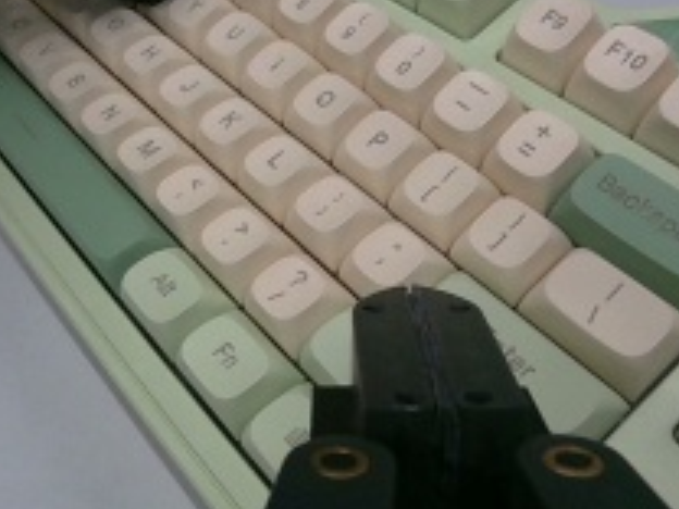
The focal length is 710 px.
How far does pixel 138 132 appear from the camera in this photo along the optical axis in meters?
0.18

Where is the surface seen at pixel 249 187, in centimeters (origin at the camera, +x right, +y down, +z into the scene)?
(-2.0, -1.5, 16.4)

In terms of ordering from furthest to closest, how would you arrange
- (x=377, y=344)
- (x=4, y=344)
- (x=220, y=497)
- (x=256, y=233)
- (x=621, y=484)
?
(x=4, y=344) > (x=256, y=233) > (x=220, y=497) > (x=377, y=344) > (x=621, y=484)

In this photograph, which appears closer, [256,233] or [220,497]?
[220,497]

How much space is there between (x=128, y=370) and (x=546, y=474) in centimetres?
10.6

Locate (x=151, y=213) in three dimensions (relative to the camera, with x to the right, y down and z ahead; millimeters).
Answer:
(-44, -9, 170)

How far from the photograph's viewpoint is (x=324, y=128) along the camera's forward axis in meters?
0.17

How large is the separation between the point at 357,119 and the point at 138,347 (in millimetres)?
71

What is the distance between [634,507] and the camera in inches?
2.39

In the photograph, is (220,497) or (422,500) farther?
(220,497)

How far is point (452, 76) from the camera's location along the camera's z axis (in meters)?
0.16

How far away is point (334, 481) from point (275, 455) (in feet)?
0.21

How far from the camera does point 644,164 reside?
0.14 metres

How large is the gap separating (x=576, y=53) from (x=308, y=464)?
0.12m

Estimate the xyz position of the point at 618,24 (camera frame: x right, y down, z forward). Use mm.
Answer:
(65, -53, 166)

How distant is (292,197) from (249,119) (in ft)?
0.09

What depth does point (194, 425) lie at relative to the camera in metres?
0.14

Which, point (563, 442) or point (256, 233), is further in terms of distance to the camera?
point (256, 233)

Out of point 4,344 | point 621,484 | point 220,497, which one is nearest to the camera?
point 621,484

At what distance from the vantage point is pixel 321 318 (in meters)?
0.14

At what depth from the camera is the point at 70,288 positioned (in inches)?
6.39

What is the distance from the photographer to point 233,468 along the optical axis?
0.13 meters

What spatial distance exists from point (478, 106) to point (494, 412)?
3.70 inches
